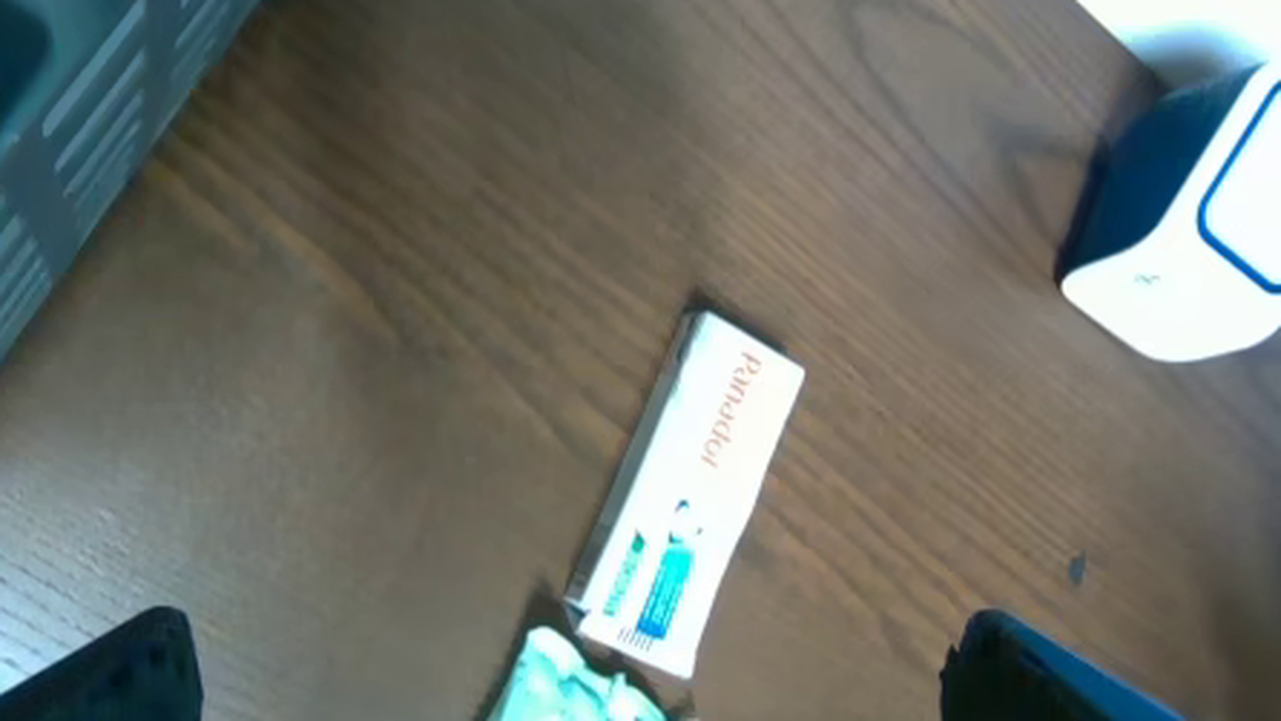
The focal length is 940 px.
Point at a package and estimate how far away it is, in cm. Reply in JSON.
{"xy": [707, 435], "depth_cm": 35.5}
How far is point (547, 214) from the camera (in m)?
0.367
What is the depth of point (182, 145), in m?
0.320
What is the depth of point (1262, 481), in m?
0.504
